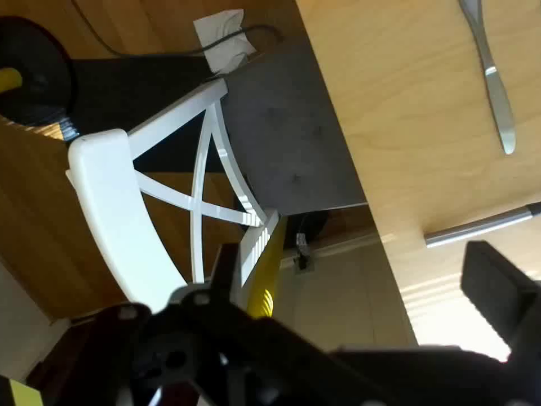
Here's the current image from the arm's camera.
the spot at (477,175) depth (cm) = 63
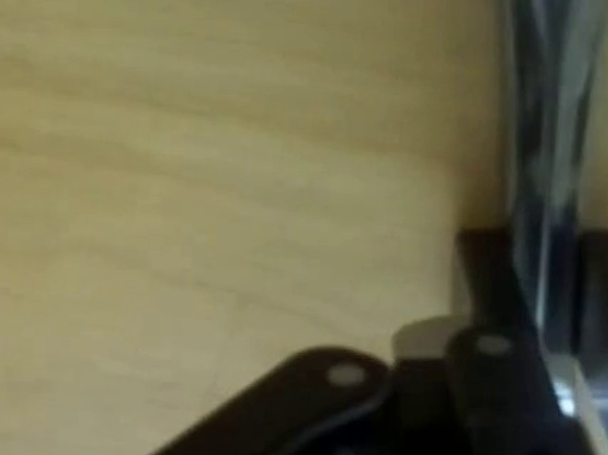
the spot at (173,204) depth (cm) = 17
